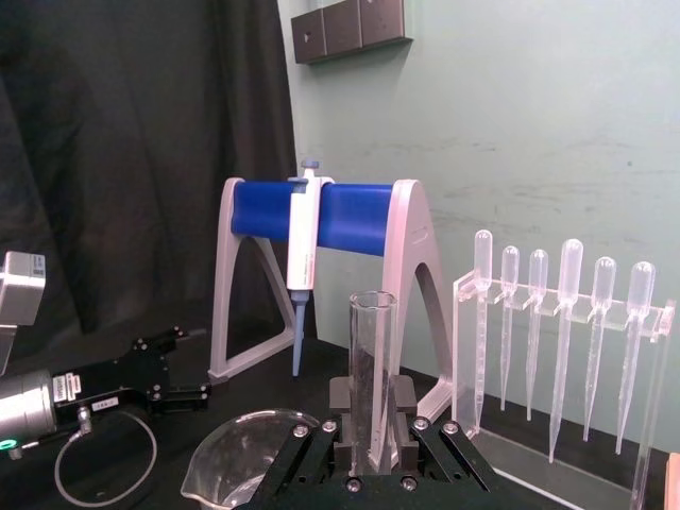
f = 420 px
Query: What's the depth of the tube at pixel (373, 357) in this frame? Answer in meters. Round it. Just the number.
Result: 0.14
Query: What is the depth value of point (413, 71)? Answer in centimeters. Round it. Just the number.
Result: 77
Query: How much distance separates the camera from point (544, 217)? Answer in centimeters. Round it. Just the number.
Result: 70
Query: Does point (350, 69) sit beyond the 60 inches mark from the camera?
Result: No
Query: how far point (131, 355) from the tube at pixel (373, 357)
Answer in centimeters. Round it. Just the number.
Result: 37
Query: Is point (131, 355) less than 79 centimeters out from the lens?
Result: Yes
